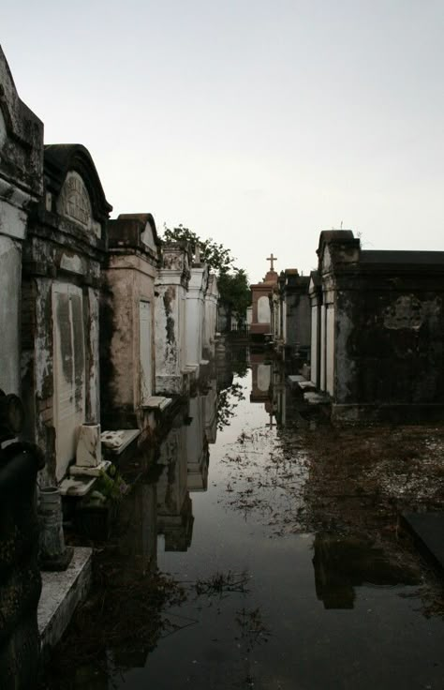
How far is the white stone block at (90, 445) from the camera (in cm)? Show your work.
Opposite edges: (87, 423), (87, 467)
Actual size ≈ 40.2 cm
Apparent size = 467 - 423 = 44 px
Focal length ≈ 570 px
Distance = focal length × actual size / apparent size = 570 × 40.2 / 44 = 520.8 cm
